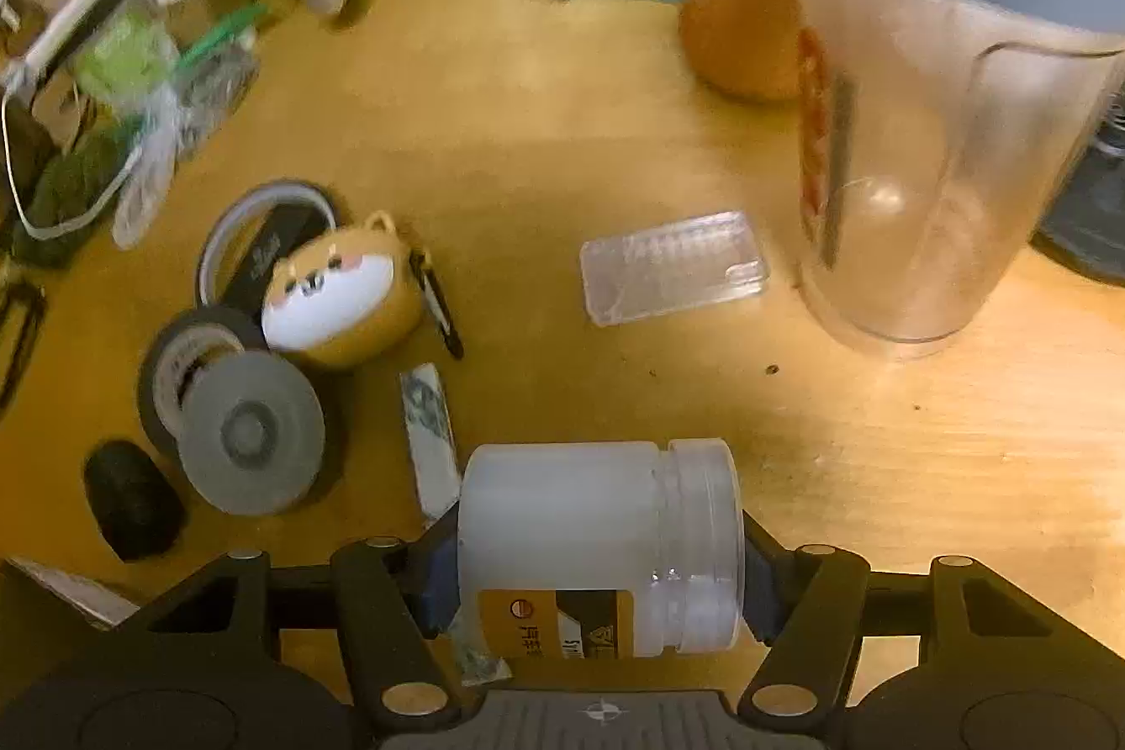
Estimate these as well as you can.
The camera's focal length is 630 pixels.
Query: Drag the tape roll near [200, 336] horizontally toward the nearest side edge of the frame. Which of its sides is at the front, left or right?
Result: Left.
Query: Of right or left, which half of the picture contains the tape roll near [200, 336]?
Result: Left.
Query: Looking from the camera, where would a wedge on the disc near [252, 435] stop it from drifting sideways into the white jar near [611, 549], left or right?
Result: Right.
Query: If a point cloud filter discards everything nearer than a cutoff distance, which of the white jar near [611, 549] or the disc near [252, 435] could survive while the other is cut?
Result: The disc.
Query: To swap the disc near [252, 435] and the white jar near [611, 549], which way should someone at the camera slide the disc near [252, 435], right or left?
Result: Right.
Query: If a grayscale depth render shows close things white and distant things black, which would be blacker, the white jar near [611, 549] or the disc near [252, 435]?
Result: The disc.
